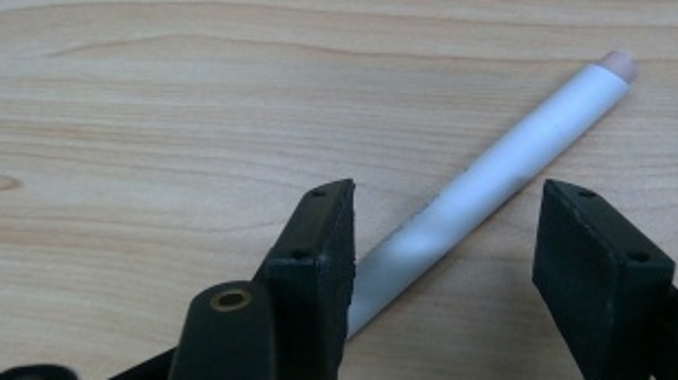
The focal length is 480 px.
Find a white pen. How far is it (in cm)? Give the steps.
Pixel: (495, 171)
Opposite edges: (459, 176), (491, 212)
Size in pixels = √((491 − 459)² + (212 − 176)²) = 48 px
True size ≈ 1.2 cm
Distance from the camera = focal length × true size ÷ size in pixels = 480 × 1.2 ÷ 48 = 12.0 cm
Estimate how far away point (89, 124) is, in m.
0.149
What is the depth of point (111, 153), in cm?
14.4
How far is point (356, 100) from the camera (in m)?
0.141
